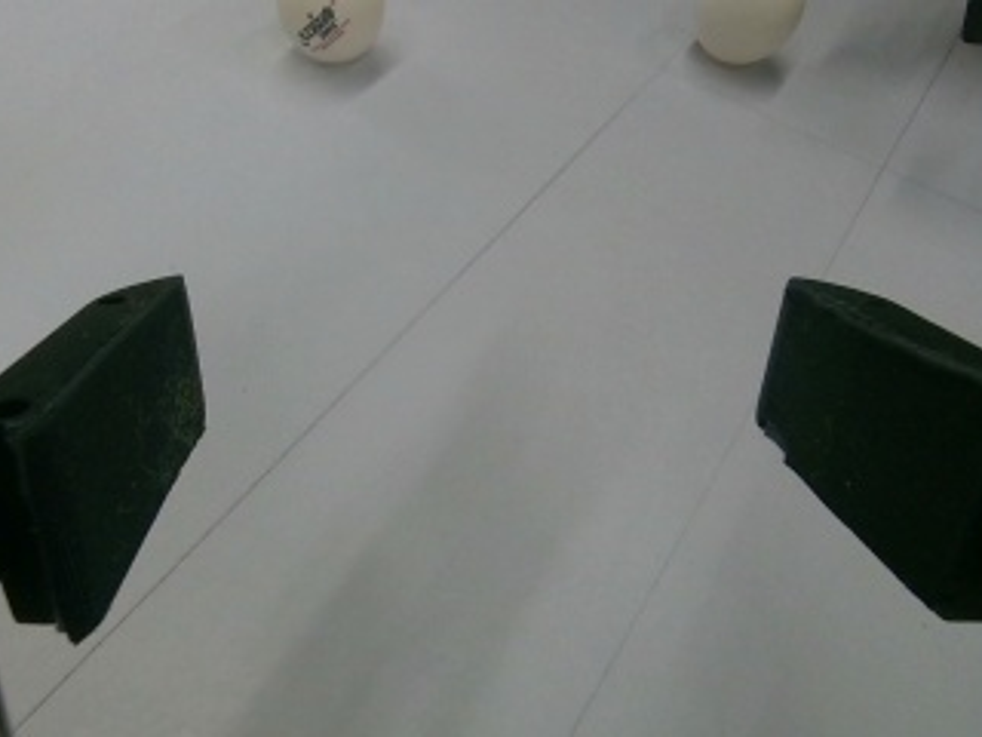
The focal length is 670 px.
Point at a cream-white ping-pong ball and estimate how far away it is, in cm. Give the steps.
Pixel: (342, 38)
Edge pixels: (286, 32), (378, 32)
Span in the image = 378 - 286 = 92 px
Physical span ≈ 3.3 cm
Distance from the camera = focal length × physical span / span in the image = 670 × 3.3 / 92 = 24.0 cm
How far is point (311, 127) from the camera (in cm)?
23.8
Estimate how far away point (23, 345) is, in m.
0.182
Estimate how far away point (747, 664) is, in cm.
15.0
